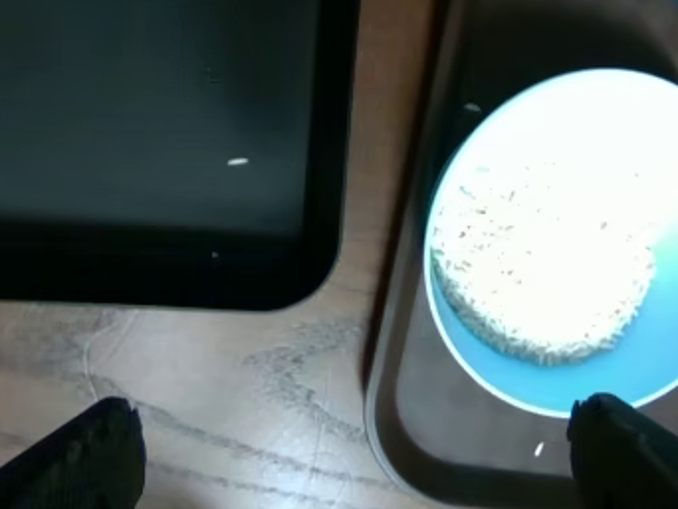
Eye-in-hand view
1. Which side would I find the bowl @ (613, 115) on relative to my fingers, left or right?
right
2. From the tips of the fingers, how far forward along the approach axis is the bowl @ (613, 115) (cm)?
14.9cm
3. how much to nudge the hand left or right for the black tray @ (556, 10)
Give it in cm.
8.0cm to the right
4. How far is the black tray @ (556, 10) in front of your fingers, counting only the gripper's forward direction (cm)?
18.6cm
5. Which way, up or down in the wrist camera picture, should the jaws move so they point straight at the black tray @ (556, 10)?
up
